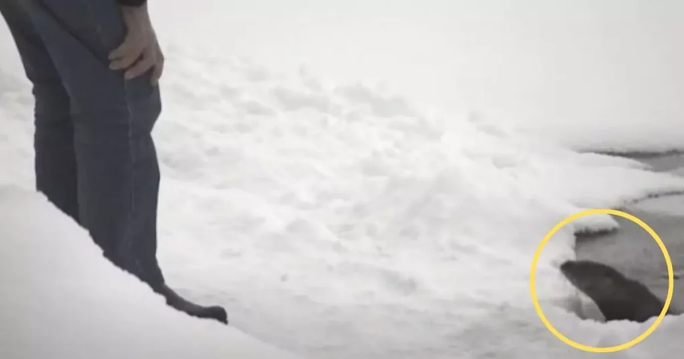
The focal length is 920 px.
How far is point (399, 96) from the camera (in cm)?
326.3
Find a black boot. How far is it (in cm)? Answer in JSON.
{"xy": [193, 306], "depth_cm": 271.6}
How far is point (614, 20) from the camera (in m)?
3.129
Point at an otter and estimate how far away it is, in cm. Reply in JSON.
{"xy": [614, 292], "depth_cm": 281.6}
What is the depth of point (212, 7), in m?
3.169
